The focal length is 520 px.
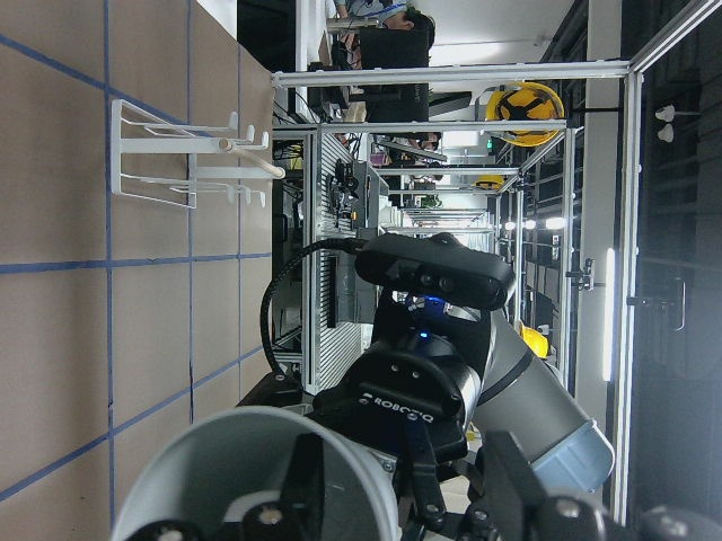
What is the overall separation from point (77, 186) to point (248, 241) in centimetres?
60.5

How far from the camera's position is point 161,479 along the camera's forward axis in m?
0.160

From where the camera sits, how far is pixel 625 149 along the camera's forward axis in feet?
4.219

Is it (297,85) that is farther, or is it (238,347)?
(297,85)

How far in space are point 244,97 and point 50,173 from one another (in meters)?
0.666

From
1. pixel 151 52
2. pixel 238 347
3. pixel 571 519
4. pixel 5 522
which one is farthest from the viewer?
pixel 238 347

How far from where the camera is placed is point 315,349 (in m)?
2.043

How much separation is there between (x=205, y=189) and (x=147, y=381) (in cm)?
37.9

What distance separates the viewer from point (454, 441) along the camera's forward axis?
0.252 meters

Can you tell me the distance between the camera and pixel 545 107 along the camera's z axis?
76.61 inches

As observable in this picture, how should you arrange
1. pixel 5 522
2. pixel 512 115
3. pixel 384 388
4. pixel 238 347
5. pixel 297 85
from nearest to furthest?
pixel 384 388 → pixel 5 522 → pixel 238 347 → pixel 297 85 → pixel 512 115

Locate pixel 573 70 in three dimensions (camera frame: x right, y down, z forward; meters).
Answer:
(0.511, -0.494, 1.276)

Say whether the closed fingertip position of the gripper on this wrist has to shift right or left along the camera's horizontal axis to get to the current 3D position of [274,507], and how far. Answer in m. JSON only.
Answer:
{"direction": "left", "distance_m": 0.032}

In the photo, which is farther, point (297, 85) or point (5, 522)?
point (297, 85)

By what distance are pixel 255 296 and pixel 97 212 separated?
633mm

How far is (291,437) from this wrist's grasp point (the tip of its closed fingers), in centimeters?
4.2

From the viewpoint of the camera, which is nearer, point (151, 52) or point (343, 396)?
point (343, 396)

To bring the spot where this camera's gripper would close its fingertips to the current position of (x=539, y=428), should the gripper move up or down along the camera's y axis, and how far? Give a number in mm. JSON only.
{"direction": "down", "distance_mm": 55}

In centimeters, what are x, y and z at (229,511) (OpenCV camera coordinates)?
(-4.7, 8.3, 18.1)

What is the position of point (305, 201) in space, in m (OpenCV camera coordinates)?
(-0.228, -0.277, 2.024)

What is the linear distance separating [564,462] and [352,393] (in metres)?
0.195

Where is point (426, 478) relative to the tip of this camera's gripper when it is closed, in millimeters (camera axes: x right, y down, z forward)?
(14, 30, 61)

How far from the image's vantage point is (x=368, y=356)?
283 mm

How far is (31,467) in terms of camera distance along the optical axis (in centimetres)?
59.2

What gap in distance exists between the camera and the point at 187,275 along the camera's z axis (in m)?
0.951

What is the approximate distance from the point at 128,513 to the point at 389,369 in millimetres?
152

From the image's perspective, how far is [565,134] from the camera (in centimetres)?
194.4
